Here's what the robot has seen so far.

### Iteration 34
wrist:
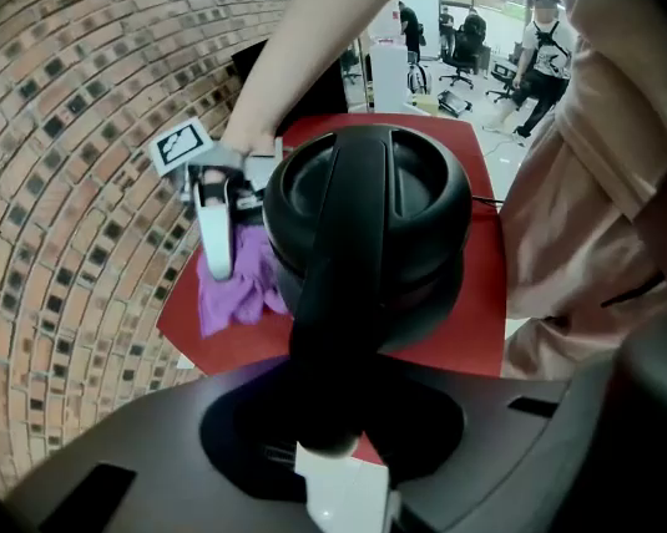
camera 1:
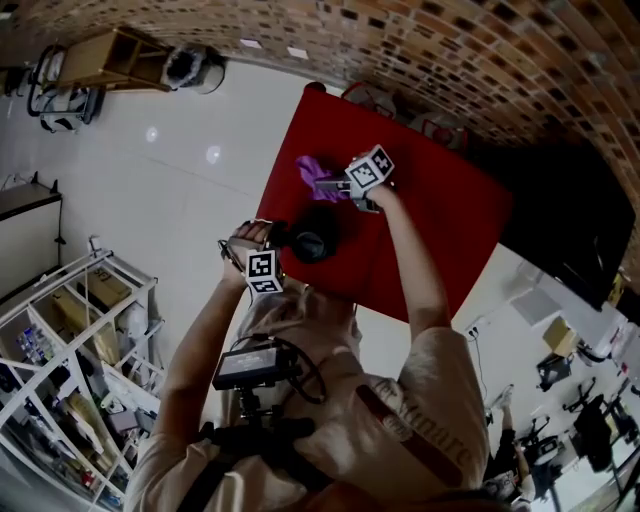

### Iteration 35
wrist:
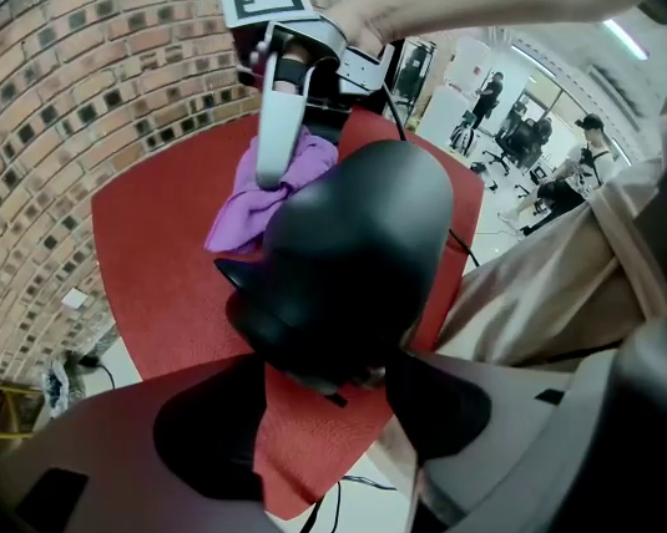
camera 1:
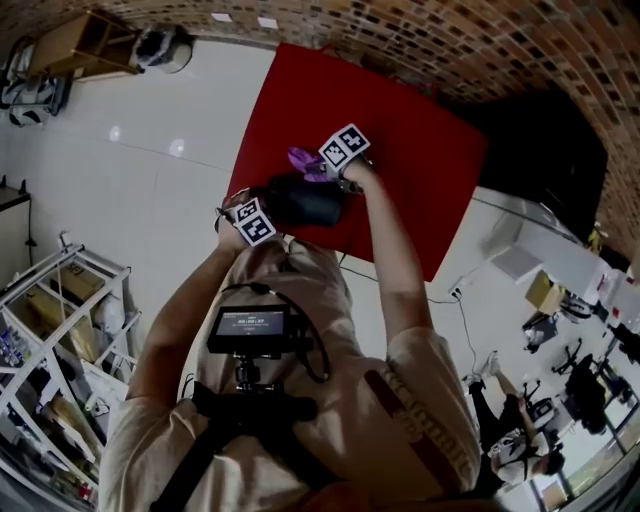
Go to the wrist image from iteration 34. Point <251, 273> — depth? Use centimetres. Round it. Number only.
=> 17
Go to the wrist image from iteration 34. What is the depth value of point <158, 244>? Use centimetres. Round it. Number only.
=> 45
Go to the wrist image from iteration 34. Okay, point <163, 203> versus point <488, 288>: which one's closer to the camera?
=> point <488, 288>
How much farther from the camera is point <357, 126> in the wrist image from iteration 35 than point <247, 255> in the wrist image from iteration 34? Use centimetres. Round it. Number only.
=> 27
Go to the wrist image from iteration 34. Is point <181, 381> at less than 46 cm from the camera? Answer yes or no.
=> no
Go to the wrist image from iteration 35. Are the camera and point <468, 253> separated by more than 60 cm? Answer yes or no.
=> no
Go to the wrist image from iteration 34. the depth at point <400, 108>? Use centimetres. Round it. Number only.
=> 126
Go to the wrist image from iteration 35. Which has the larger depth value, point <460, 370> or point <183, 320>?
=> point <183, 320>
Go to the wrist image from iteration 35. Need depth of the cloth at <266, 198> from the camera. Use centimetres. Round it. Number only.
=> 14
